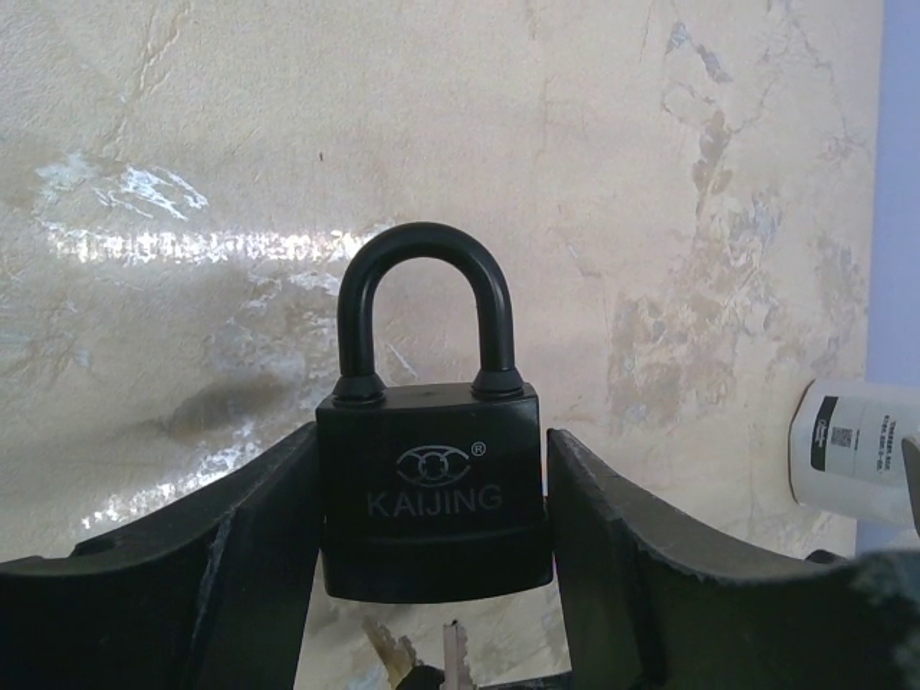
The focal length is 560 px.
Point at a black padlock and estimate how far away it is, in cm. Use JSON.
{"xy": [433, 470], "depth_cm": 12.7}
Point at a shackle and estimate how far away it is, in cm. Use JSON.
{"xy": [413, 240], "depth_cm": 13.1}
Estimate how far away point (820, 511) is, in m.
0.518
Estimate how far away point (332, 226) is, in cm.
21.6
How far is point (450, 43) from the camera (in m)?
0.241
